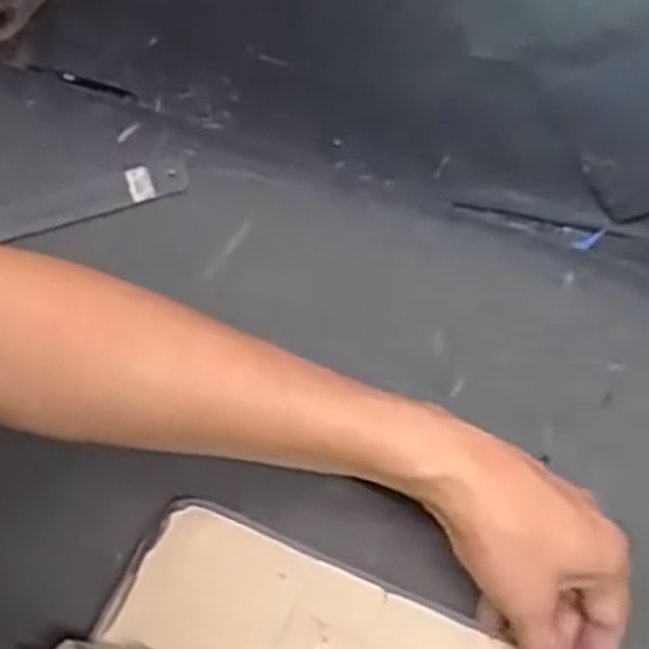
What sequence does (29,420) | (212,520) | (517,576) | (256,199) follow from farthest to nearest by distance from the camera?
1. (256,199)
2. (212,520)
3. (517,576)
4. (29,420)

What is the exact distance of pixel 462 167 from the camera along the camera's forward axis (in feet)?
2.283

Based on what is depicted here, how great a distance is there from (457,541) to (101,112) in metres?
0.448

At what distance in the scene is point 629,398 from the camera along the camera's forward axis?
1.958 feet

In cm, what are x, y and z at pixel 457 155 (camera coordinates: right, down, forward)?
(9.3, -12.1, 70.2)

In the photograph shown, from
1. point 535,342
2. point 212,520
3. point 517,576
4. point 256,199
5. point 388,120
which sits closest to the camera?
point 517,576

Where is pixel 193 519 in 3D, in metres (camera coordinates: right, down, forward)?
(-0.075, 0.111, 0.538)

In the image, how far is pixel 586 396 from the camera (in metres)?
0.593

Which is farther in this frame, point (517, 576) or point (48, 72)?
point (48, 72)

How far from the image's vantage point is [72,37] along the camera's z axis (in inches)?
31.11

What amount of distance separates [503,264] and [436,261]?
43mm

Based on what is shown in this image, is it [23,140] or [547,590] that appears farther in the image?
[23,140]

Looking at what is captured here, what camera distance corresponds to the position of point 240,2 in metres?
0.826

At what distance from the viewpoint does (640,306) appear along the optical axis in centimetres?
63.3

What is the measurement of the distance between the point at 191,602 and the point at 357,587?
90 millimetres

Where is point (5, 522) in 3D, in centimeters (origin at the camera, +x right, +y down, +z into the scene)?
(-19.1, 11.9, 55.2)

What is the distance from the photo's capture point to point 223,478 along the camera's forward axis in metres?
0.570

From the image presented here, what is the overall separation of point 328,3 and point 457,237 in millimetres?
274

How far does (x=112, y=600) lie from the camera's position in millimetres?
517

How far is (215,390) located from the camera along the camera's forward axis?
0.418 m

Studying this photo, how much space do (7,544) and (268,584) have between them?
158mm

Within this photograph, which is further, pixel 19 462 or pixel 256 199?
pixel 256 199

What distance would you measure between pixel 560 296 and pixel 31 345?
1.190 feet
